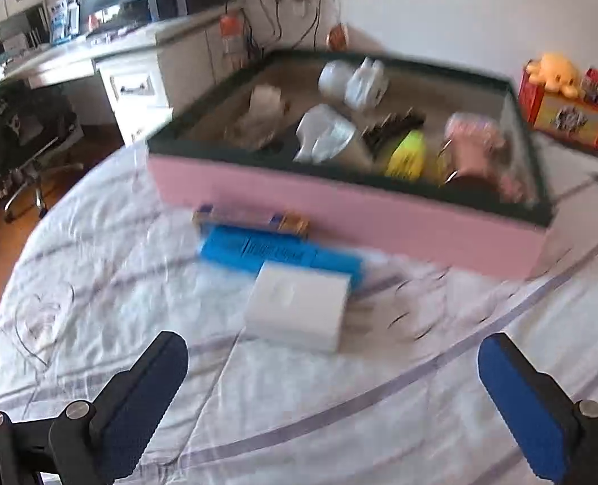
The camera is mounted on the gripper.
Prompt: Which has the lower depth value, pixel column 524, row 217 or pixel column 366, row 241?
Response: Closer: pixel column 524, row 217

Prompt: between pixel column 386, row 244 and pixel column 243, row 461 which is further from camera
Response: Pixel column 386, row 244.

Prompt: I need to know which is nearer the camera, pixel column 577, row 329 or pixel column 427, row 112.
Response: That would be pixel column 577, row 329.

